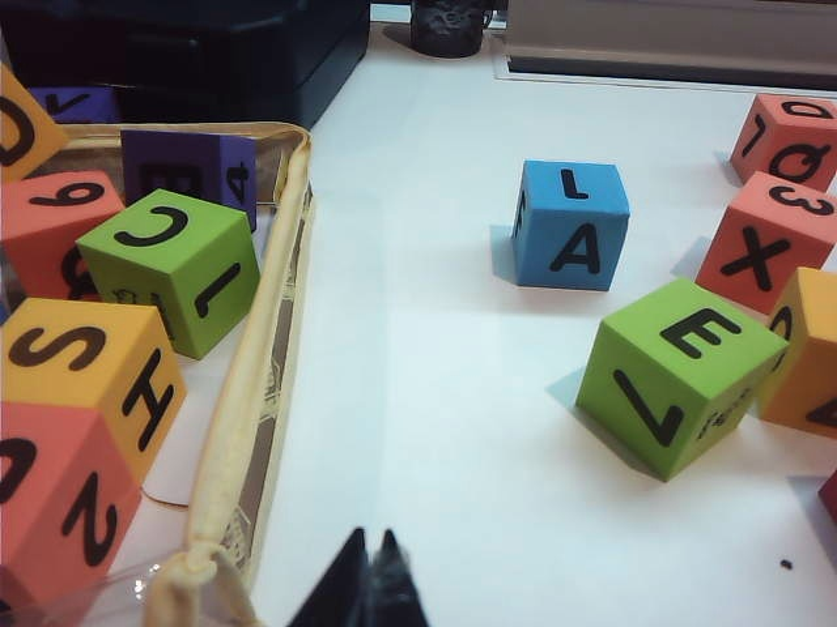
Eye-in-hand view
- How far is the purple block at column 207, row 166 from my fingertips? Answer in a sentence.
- The gap between the jaw tips and the purple block at column 207, row 166 is about 0.252 meters.
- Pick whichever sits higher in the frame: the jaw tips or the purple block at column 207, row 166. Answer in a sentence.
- The purple block at column 207, row 166 is higher in the frame.
